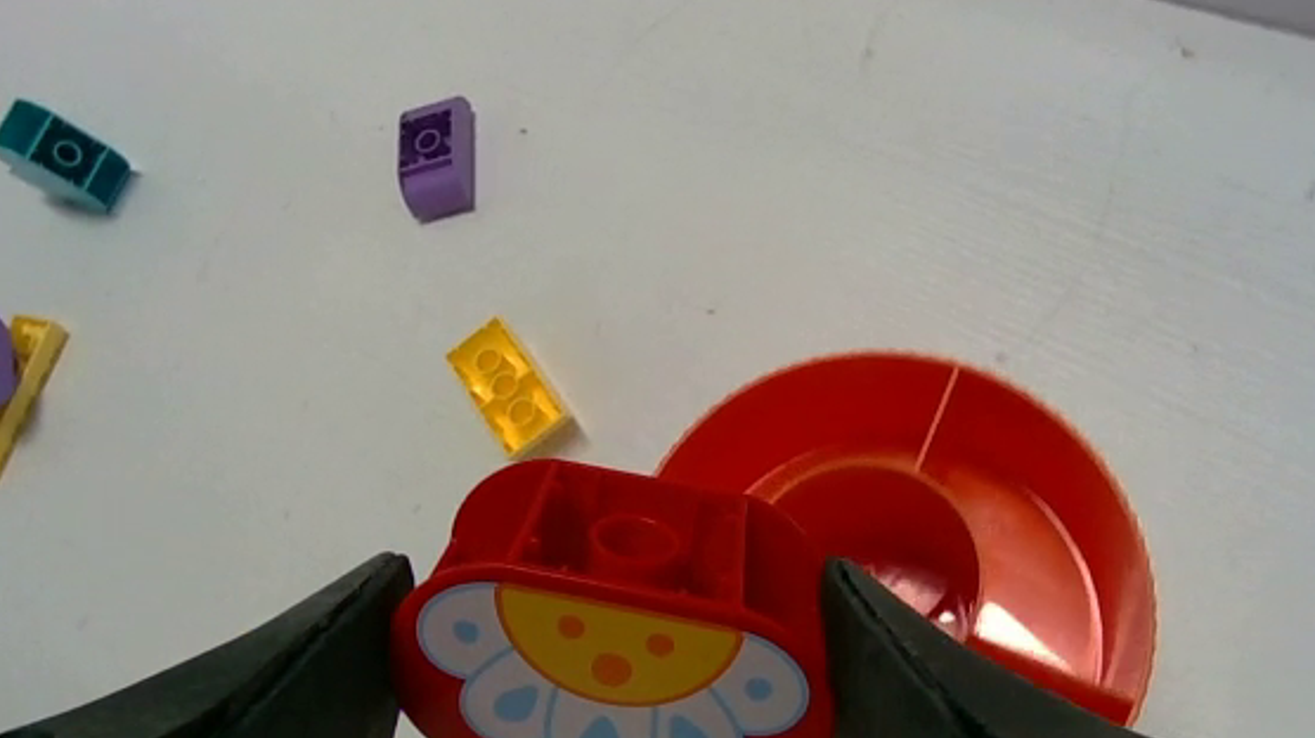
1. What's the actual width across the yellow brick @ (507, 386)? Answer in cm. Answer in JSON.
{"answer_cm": 3.3}
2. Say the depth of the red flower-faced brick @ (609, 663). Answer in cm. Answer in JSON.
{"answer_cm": 12.5}
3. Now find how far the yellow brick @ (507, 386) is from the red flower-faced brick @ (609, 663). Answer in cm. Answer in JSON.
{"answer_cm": 29.7}
